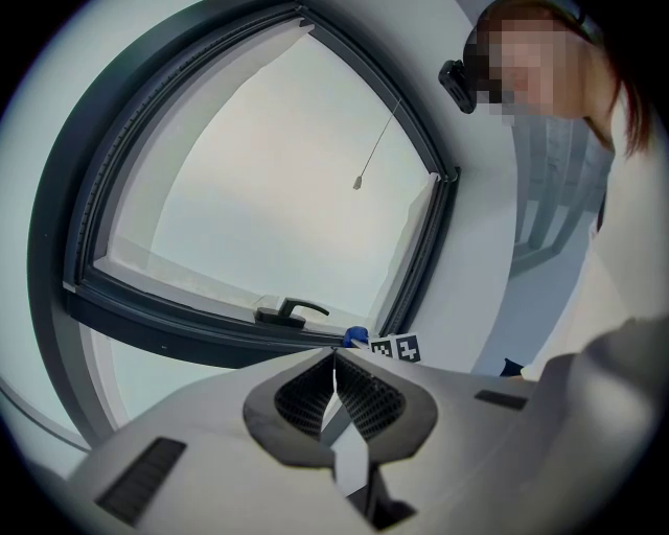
depth separation pixel (286, 328) to pixel (362, 196):
8.5 cm
pixel (467, 259) distance from viewpoint:
45.7 cm
the cloth at (355, 336) depth value:
41.3 cm
